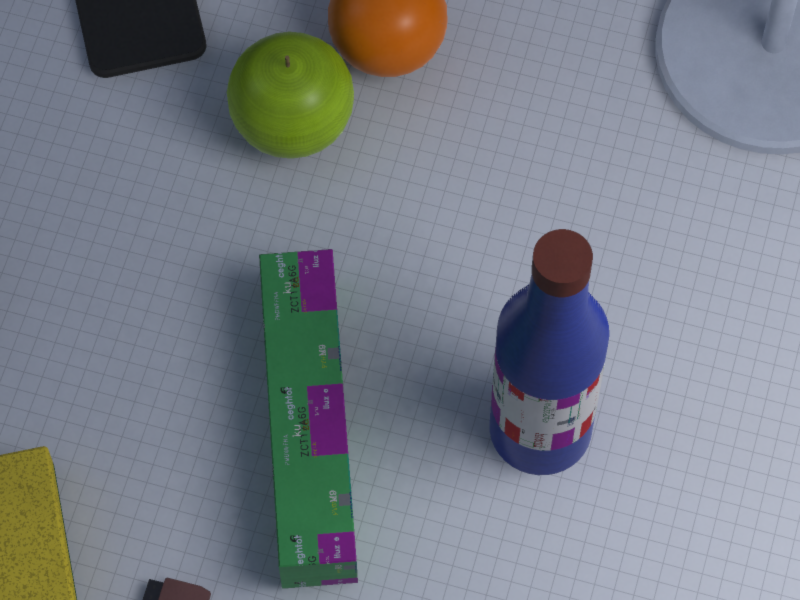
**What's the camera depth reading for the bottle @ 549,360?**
1.29 m

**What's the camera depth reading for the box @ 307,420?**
1.40 m

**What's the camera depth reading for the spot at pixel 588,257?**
1.23 m

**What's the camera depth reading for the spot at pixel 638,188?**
1.51 m

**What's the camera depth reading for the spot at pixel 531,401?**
1.33 m

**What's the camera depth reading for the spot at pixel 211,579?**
1.41 m

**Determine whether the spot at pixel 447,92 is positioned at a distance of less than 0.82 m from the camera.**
no

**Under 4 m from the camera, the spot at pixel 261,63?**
yes

